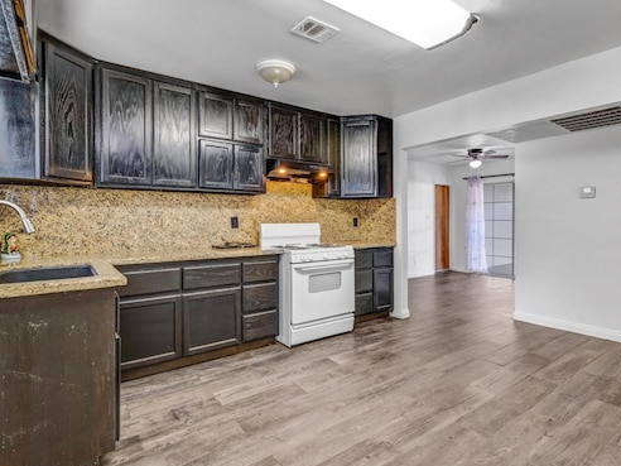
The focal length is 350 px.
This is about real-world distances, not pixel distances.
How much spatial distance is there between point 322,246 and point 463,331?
177cm

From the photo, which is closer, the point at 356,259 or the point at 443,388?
the point at 443,388

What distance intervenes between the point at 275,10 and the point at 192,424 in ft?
8.18

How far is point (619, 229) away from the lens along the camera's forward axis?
11.2 feet

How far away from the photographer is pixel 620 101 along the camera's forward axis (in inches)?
93.4

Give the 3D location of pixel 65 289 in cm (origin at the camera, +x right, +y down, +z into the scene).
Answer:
(-106, 24, 157)

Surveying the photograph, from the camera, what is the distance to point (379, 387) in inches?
101

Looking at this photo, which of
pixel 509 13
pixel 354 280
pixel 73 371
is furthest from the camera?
pixel 354 280

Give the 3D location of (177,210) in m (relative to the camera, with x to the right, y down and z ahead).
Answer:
(-1.28, -0.23, 3.43)

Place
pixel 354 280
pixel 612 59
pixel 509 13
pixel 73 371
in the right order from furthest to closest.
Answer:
1. pixel 354 280
2. pixel 612 59
3. pixel 509 13
4. pixel 73 371

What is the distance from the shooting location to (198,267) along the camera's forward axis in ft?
9.62

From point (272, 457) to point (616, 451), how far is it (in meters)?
1.80

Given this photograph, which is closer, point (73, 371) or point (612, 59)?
point (73, 371)

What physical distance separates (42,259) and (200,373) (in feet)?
4.65

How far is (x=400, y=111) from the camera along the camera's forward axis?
13.0 ft

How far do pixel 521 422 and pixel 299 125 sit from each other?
3.19m

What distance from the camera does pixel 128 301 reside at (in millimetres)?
2649

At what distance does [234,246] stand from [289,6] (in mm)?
2266

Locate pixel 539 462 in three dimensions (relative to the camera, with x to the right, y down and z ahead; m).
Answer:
(1.15, 1.14, 1.75)

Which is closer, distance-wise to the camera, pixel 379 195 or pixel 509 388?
pixel 509 388

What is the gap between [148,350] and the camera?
2.76 m

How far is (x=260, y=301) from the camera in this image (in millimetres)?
3318

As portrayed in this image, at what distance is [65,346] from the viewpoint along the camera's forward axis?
160 centimetres
